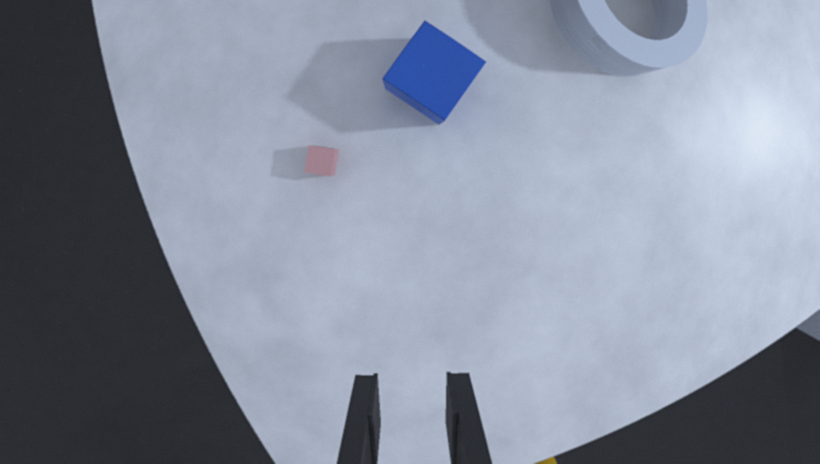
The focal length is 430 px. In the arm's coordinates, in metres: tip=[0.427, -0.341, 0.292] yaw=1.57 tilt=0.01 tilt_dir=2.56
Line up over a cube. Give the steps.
Cube: at (321, 160)
Where the gripper would land: (407, 249)
Error right in the picture ≈ -0.057 m
Error up in the picture ≈ 0.068 m
Picture right, in the arm's axes = (cos(yaw), sin(yaw)) = (cos(1.57), sin(1.57)) = (0.001, 1.000)
Picture up, in the arm's axes = (-sin(yaw), cos(yaw)) = (-1.000, 0.001)
Move = error right · picture right + error up · picture up = -0.057 · (0.001, 1.000) + 0.068 · (-1.000, 0.001) = (-0.068, -0.057) m
New position = tip + move = (0.427, -0.341) + (-0.068, -0.057) = (0.359, -0.398) m
Length of the move = √((-0.068)² + (-0.057)²) = 0.089 m
Lined up already (within 0.02 m)? 0.089 ≥ 0.02, so no
